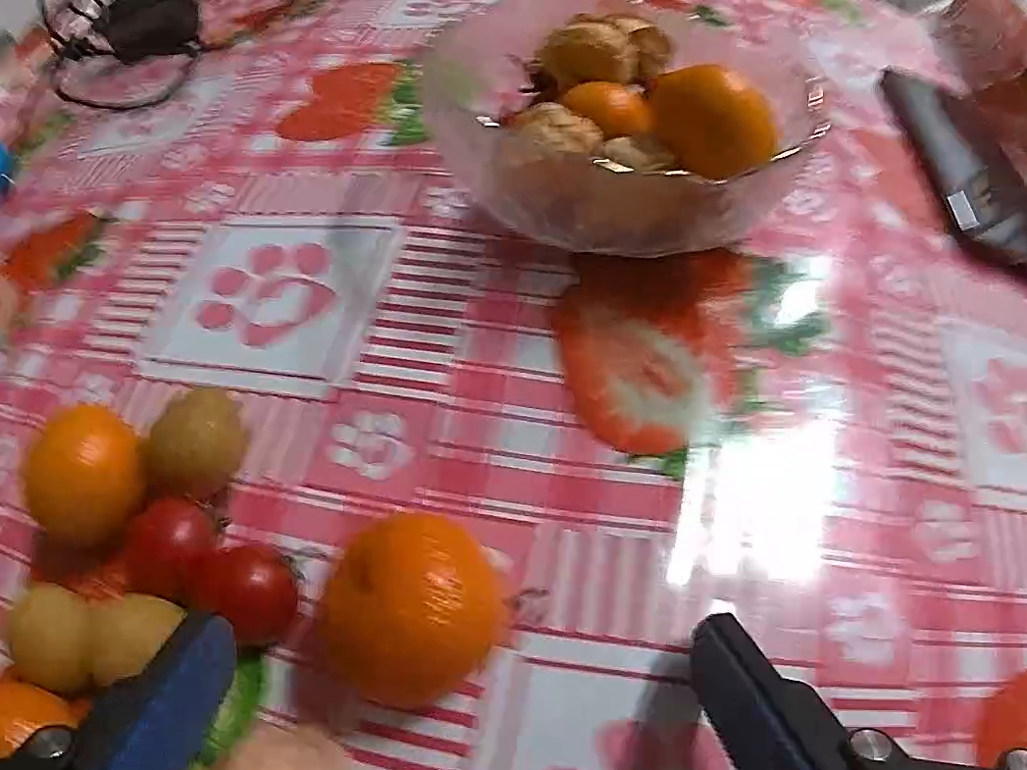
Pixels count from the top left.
(1) Would a left-to-right scan of this photo reach the orange located at 413,608 before the small red tomato located at 249,586?
Solution: No
(2) Moving leftward in the image from the orange located at 413,608, is the gripper heading toward or away from the small red tomato located at 249,586?
Solution: Toward
